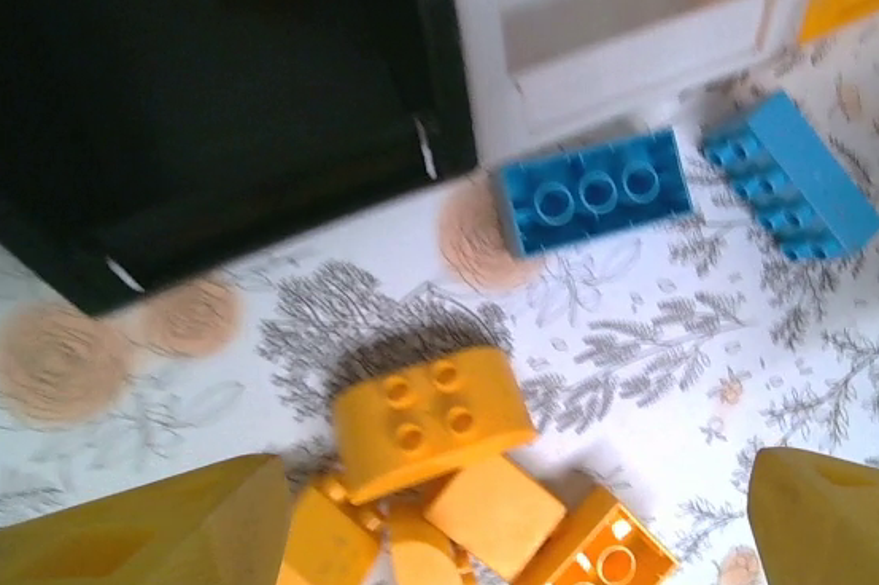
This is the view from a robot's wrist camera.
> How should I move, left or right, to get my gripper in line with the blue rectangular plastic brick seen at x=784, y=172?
Right
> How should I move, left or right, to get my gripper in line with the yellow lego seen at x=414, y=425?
Left
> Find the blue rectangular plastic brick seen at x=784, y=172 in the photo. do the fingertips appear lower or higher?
Lower
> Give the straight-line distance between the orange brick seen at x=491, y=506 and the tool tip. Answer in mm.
123 mm
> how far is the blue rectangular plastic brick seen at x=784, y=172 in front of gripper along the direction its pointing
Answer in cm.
13.7 cm
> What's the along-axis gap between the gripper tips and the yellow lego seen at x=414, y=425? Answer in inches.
3.0 in
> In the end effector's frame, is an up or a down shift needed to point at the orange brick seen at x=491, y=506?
Down
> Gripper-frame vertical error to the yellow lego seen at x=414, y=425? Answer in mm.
58 mm down
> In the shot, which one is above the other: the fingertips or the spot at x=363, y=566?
The fingertips
